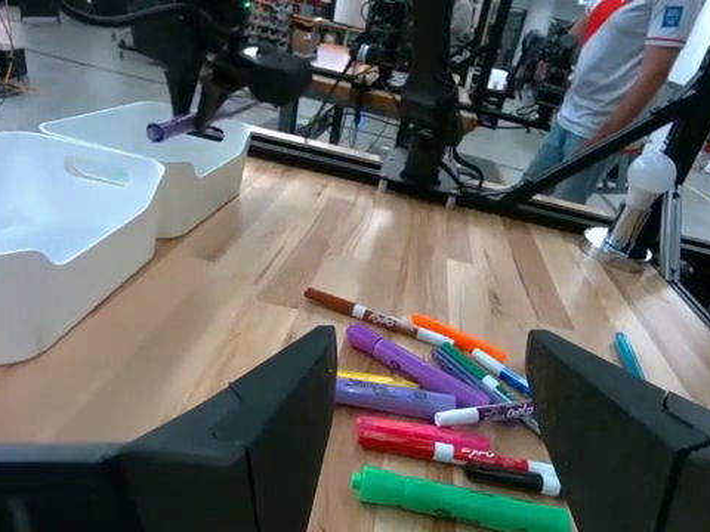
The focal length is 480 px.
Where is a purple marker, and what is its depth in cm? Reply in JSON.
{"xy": [435, 382], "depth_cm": 34.4}
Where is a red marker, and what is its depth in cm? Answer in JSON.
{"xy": [422, 449], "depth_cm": 28.8}
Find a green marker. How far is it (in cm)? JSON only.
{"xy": [488, 510], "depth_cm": 25.4}
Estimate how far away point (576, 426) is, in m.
0.084
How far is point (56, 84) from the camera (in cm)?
374.5
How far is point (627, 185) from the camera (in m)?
0.663
